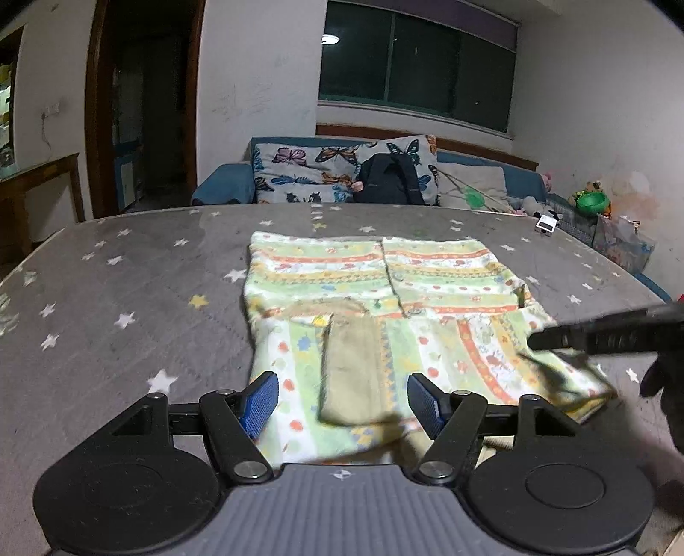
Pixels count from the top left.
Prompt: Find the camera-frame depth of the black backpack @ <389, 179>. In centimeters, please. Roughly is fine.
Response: 154 centimetres

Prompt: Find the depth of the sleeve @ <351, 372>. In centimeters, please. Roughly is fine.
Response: 20 centimetres

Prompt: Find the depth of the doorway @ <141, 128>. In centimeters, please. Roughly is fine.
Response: 285 centimetres

